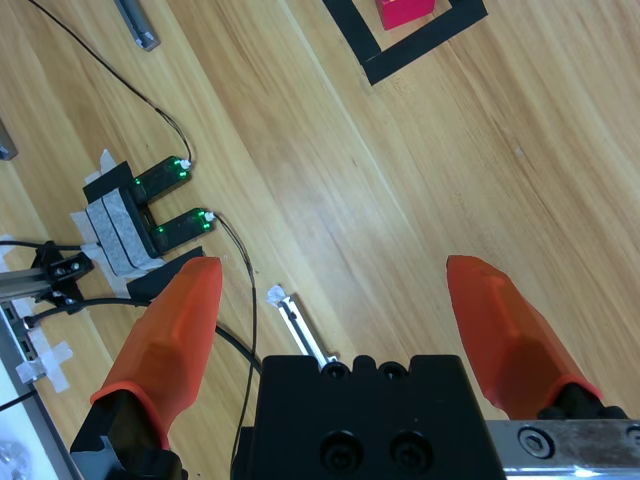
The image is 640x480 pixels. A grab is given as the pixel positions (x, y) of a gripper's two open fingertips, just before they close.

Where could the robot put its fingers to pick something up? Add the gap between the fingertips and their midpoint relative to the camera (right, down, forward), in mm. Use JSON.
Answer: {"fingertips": [[136, 171], [178, 258]], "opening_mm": 90, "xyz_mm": [-150, -31, 361]}

